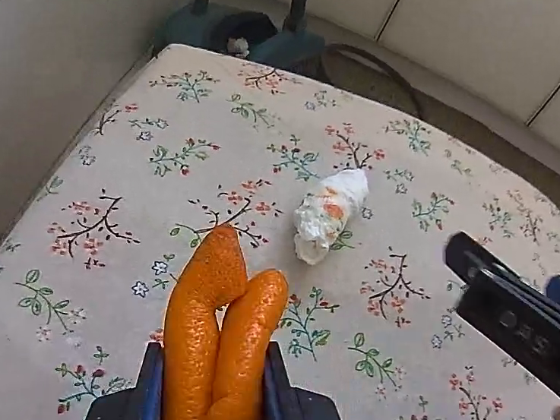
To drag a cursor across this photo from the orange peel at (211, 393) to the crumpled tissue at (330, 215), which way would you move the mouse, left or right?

right

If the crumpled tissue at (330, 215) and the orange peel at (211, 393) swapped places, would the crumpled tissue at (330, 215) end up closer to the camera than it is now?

yes

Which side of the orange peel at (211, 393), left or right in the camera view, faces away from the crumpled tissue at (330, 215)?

left

